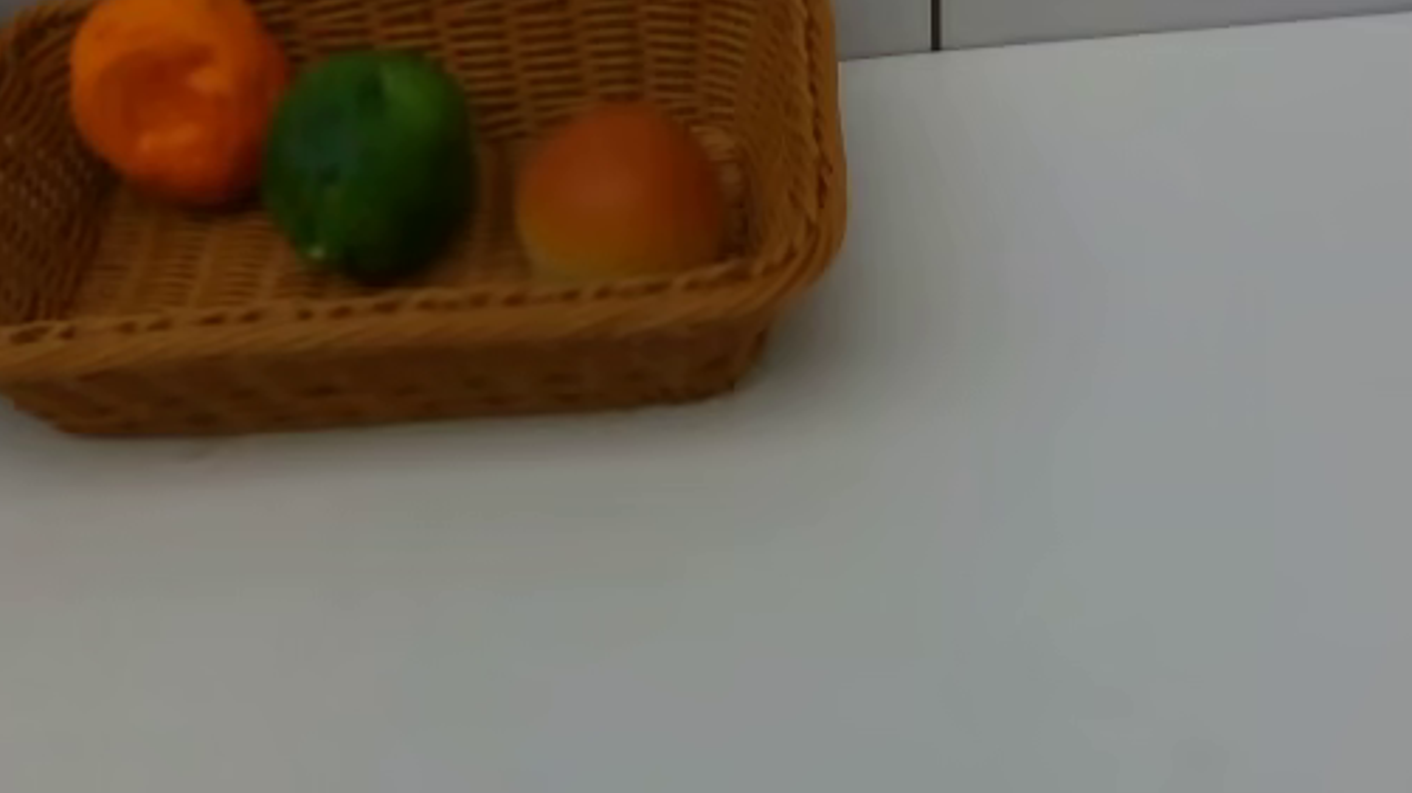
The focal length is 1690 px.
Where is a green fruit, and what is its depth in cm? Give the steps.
Position in the image: (369, 147)
Opposite edges: (368, 52), (368, 279)
Size in the image = 279 - 52 = 227 px
Actual size ≈ 7.3 cm
Distance = focal length · actual size / size in the image = 1690 · 7.3 / 227 = 54.3 cm
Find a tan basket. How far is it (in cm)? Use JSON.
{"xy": [32, 279], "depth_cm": 57.2}
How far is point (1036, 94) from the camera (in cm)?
62.0
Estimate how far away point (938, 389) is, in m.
0.528
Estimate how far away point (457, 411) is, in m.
0.532
